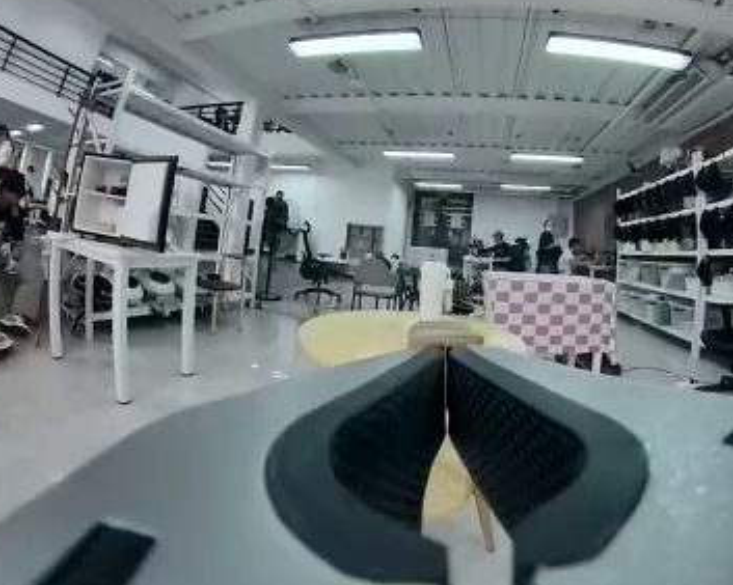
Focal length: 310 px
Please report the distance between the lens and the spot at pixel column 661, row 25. 1.17 meters
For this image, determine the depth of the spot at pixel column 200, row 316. 3.25 meters
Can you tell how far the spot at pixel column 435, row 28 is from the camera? 2.06 meters
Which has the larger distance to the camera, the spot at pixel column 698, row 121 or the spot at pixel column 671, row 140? the spot at pixel column 671, row 140
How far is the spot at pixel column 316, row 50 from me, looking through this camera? 2.18 meters
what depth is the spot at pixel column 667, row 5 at 0.89 meters
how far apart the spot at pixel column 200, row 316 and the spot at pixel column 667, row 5 4.92 meters
